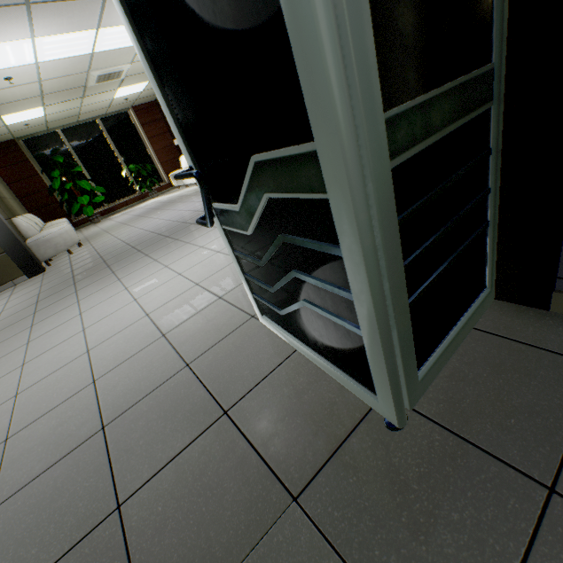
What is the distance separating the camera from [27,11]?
12.5ft

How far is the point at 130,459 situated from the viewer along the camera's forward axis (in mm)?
1252

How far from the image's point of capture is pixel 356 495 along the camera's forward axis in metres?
0.88

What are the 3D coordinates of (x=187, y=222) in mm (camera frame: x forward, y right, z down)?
(5257, -1742, -1084)

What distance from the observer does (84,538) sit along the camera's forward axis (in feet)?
3.37

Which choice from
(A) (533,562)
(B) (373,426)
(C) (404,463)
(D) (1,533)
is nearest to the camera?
(A) (533,562)

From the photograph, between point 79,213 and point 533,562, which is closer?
point 533,562

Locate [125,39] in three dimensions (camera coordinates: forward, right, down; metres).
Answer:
(5.57, -3.06, -4.75)

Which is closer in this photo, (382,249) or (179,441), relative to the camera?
(382,249)

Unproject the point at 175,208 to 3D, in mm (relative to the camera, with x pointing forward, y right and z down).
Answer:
(7308, -2741, -1872)

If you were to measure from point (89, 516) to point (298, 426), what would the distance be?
0.87m

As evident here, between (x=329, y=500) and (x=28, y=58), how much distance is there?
759 cm

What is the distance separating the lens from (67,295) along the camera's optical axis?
12.3 feet

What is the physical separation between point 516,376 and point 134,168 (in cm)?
1254

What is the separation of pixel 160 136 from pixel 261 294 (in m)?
13.1

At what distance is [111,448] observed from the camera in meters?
1.34

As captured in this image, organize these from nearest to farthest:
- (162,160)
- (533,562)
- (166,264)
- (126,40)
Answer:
(533,562) < (166,264) < (126,40) < (162,160)

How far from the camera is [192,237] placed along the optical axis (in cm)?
424

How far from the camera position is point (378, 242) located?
73 centimetres

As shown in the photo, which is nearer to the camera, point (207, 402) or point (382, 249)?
point (382, 249)

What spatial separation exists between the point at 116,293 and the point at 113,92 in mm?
8543

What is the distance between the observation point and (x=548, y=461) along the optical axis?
0.80 meters

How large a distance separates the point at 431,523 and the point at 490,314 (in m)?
0.91
